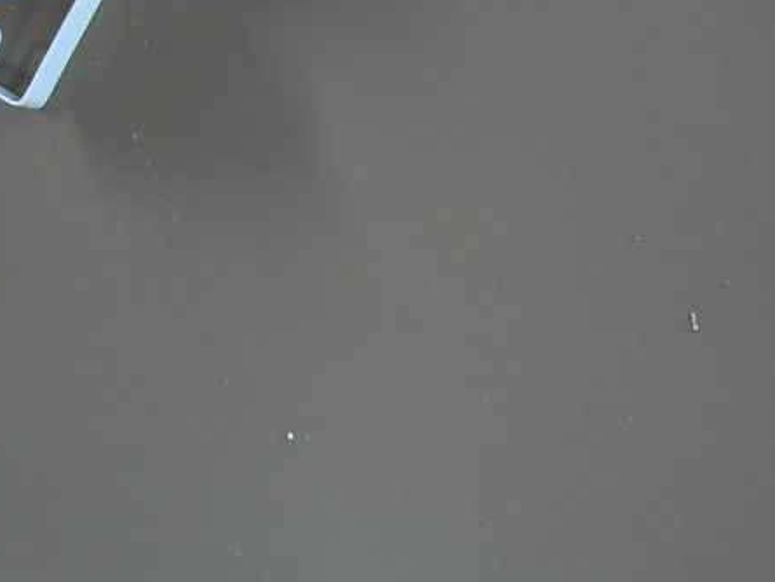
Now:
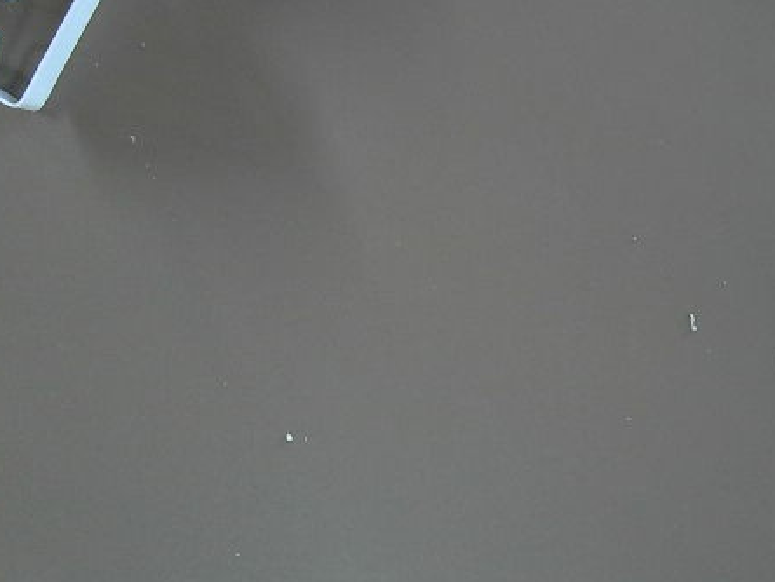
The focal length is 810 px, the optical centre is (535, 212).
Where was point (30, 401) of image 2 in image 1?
[31, 400]
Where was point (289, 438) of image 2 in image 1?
[291, 437]
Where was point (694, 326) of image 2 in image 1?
[695, 325]
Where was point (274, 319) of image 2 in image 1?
[275, 318]
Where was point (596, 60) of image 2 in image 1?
[598, 59]
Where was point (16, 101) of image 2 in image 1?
[18, 100]
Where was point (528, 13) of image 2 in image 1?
[530, 12]
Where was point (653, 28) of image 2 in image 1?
[655, 28]
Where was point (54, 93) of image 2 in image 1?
[56, 91]
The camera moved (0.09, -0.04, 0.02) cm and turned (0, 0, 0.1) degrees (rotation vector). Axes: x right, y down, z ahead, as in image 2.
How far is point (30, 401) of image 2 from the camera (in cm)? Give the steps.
Same point in image 1: (31, 400)
Lens distortion: small
Corrected for the turn = (31, 400) rotated by (0, 0, -0.1) degrees = (31, 401)
Shift in x = 31 - 30 = 1 px, too small to triangulate
Estimated depth ~ 37.3 cm
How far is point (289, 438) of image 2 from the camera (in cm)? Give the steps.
Same point in image 1: (291, 437)
Lens distortion: small
Corrected for the turn = (291, 437) rotated by (0, 0, -0.1) degrees = (291, 437)
Shift in x = 291 - 289 = 2 px, too small to triangulate
Estimated depth ~ 36.5 cm
